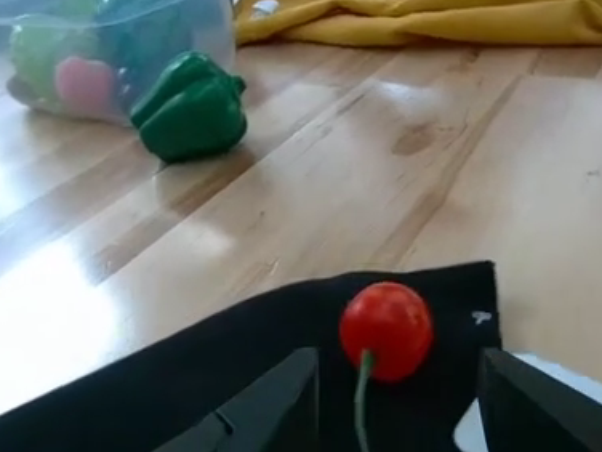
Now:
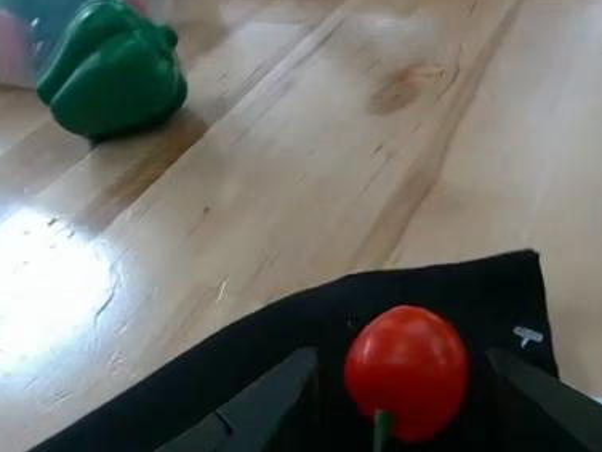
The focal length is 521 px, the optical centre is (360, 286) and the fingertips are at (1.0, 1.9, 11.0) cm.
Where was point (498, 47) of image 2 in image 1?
[499, 112]
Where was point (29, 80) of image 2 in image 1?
[114, 114]
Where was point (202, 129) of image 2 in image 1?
[256, 157]
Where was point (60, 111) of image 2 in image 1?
[147, 134]
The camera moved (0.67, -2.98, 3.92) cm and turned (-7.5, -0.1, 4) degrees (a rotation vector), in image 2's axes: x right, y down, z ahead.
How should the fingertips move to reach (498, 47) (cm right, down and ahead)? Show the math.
Match in image 1: (499, 112)
Lens distortion: small
Corrected for the turn = (499, 112) rotated by (7.5, 0.1, -4) degrees = (492, 22)
Disparity in y = 22 - 47 = -25 px
Pixels from centre = 22 - 286 = -264 px
Depth = (focal length * move down - pixels from centre * move ahead) / disparity = (521 * (-2.98) - (-264) * 3.92) / (-25) = (-1552.58 - (-1034.88)) / (-25) = -517.7 / (-25) = 20.7 cm
Right of the camera = (x - centre x) * depth / focal length = (498 - 360) * 20.7 / 521 = 5.5 cm
Down from the camera = (y - centre y) * depth / focal length = (47 - 286) * 20.7 / 521 = -9.5 cm
From the fingertips = (right, down, depth) - fingertips = (5.5, -9.5, 20.7) - (1.0, 1.9, 11.0) = (4.5, -11.4, 9.7) cm
Between the fingers? no
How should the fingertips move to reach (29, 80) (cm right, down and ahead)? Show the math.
Match in image 1: (114, 114)
Lens distortion: small
Corrected for the turn = (114, 114) rotated by (7.5, 0.1, -4) degrees = (88, 54)
Disparity in x = 88 - 29 = 59 px
Pixels from centre = 88 - 360 = -272 px
Depth = (focal length * move right - pixels from centre * move ahead) / disparity = (521 * 0.67 - (-272) * 3.92) / 59 = (349.07 - (-1066.24)) / 59 = 1415.31 / 59 = 24.0 cm
Right of the camera ~ -15.4 cm
Down from the camera ~ -9.6 cm
From the fingertips = (right, down, depth) - fingertips = (-15.4, -9.6, 24.0) - (1.0, 1.9, 11.0) = (-16.4, -11.5, 13.0) cm
Between the fingers? no
